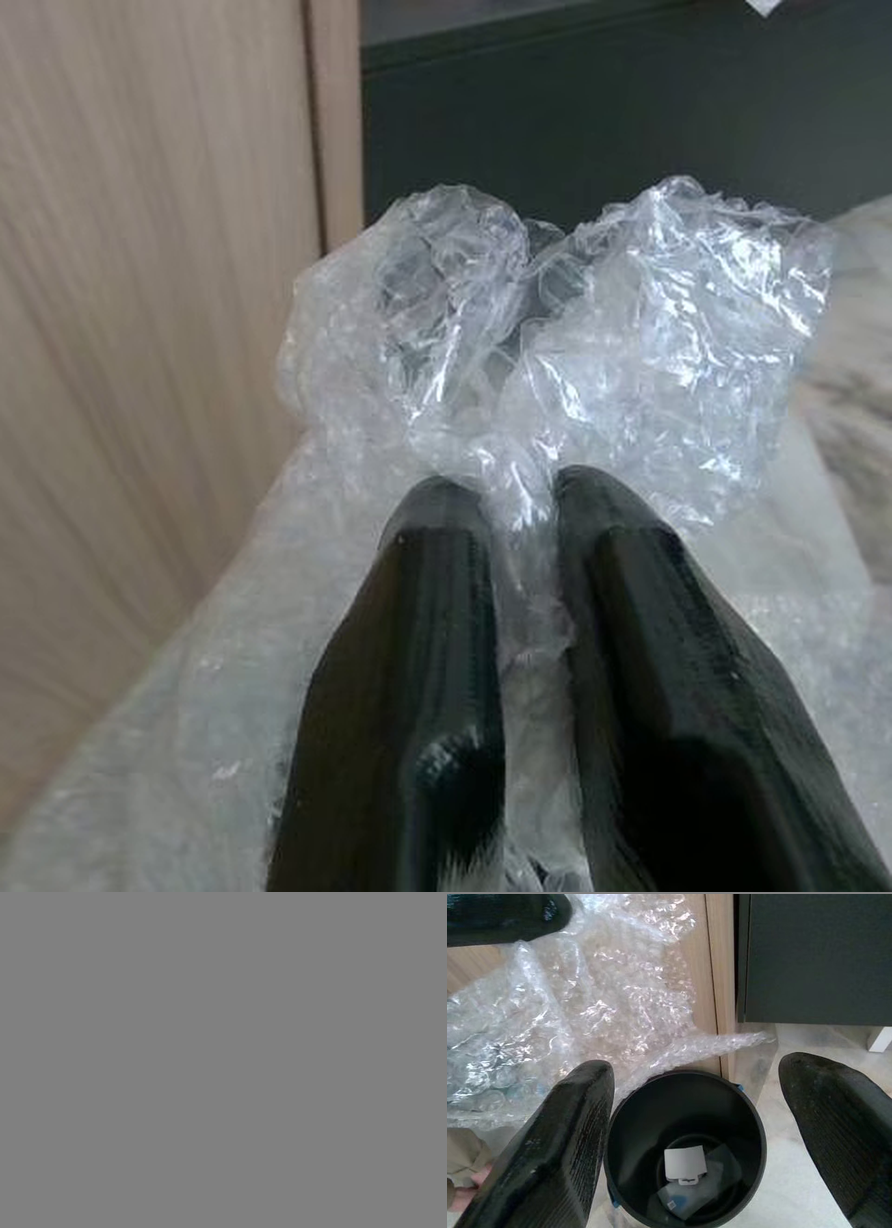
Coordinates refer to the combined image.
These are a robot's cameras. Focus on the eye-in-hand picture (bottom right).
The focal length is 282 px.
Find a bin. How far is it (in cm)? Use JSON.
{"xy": [755, 1133], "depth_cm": 48.6}
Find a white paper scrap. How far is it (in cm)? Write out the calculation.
Pixel: (684, 1164)
Edge pixels: (664, 1168), (706, 1164)
Apparent size = √((706 - 664)² + (1168 - 1164)²) = 42 px
Real size ≈ 10.2 cm
Depth = focal length · real size / apparent size = 282 · 10.2 / 42 = 68.5 cm
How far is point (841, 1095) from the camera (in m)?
0.067
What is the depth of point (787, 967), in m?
0.549
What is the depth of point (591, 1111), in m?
0.073
